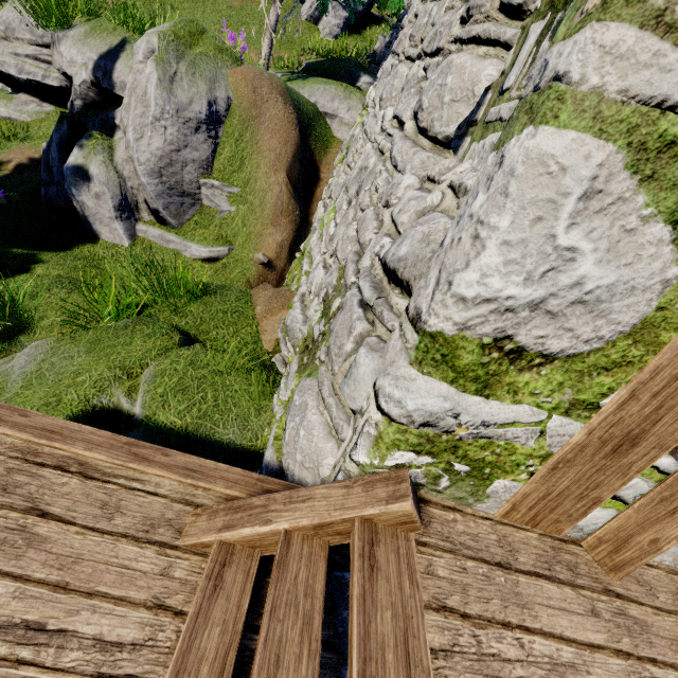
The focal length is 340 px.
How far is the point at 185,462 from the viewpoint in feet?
6.42

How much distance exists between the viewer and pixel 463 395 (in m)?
1.40

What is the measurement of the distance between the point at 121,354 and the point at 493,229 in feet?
11.7

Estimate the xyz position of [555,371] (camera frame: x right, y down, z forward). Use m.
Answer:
(0.84, 0.13, 1.32)

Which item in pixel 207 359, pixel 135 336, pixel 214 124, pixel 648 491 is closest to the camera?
pixel 648 491

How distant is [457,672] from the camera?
1.15 meters

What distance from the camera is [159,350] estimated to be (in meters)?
3.55

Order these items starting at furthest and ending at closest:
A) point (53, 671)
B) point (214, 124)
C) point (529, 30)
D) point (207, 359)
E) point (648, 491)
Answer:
point (214, 124), point (207, 359), point (529, 30), point (648, 491), point (53, 671)

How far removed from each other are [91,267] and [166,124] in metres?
2.42

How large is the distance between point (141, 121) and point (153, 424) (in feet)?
14.5

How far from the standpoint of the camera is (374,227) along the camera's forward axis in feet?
8.55

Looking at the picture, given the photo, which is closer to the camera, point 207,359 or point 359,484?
point 359,484

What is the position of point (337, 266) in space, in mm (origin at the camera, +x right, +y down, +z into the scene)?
(-16, -714, 3334)

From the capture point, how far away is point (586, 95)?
92cm

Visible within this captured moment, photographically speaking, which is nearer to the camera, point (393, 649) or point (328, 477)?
point (393, 649)

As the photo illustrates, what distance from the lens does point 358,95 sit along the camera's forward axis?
7.84m

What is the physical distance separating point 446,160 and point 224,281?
3.99 meters

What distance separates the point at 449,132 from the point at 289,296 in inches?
113

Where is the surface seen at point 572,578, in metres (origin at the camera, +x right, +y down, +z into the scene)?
(1.12, 1.15, 1.62)

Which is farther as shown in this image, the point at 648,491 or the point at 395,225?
the point at 395,225

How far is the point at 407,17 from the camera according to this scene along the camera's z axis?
594 cm

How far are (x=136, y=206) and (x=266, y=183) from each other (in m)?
2.17

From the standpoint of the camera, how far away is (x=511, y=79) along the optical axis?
6.56ft
